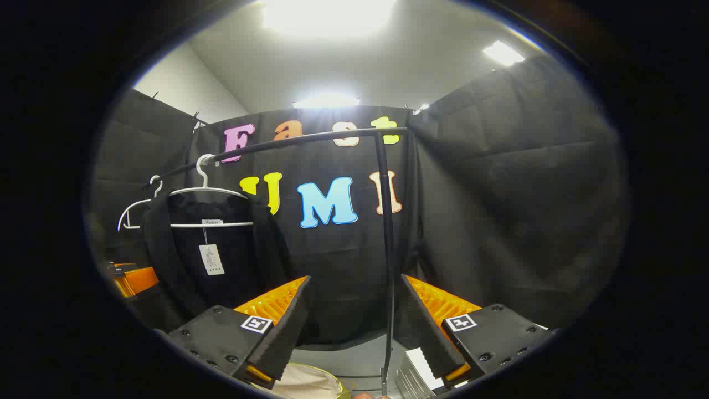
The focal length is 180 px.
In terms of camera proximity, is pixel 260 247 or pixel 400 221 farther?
pixel 400 221

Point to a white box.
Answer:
(415,368)

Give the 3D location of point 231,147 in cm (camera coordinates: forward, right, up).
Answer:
(102.8, -93.1, 47.8)

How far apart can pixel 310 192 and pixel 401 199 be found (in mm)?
565

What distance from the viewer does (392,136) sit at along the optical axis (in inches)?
46.10

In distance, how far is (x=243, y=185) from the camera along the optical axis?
1035 mm

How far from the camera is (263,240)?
38.1cm

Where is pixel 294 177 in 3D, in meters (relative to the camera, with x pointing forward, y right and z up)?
(1.072, -0.388, 0.194)

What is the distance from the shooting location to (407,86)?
2022mm

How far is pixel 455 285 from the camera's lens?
72.2cm

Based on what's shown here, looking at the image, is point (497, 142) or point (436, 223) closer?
point (497, 142)

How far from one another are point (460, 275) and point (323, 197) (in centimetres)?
92.0

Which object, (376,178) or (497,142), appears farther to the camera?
(376,178)

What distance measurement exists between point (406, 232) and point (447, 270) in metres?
0.37

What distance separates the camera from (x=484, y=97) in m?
0.57

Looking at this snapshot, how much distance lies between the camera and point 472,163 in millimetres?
709

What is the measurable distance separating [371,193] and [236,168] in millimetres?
968

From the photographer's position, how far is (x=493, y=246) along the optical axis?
603mm
